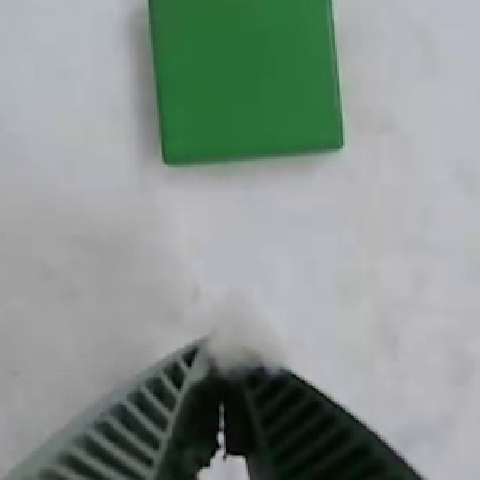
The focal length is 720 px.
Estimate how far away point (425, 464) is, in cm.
14.5
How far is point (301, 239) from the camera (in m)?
0.146
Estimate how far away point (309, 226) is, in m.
0.146
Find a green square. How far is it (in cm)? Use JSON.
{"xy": [247, 64], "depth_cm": 13.6}
